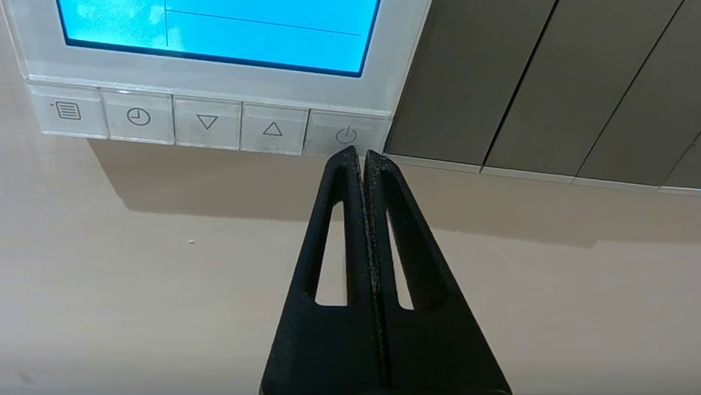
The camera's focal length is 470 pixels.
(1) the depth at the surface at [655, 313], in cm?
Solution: 23.4 centimeters.
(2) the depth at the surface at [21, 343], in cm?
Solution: 20.7 centimeters.
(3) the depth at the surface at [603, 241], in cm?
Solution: 19.1 centimeters.
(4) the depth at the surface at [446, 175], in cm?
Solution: 15.7 centimeters.
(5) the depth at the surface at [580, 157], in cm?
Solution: 13.5 centimeters.
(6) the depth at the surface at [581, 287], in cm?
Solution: 21.3 centimeters.
